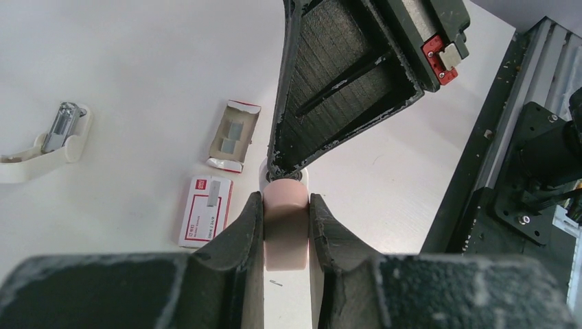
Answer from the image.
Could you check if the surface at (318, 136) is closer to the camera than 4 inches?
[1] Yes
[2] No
2
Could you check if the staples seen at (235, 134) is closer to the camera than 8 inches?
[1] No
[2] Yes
1
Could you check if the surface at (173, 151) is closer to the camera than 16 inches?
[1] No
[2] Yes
2
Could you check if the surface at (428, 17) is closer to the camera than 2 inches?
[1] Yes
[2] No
2
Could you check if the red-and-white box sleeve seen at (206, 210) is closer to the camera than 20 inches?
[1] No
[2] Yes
2
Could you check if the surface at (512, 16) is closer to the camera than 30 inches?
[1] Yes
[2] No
1
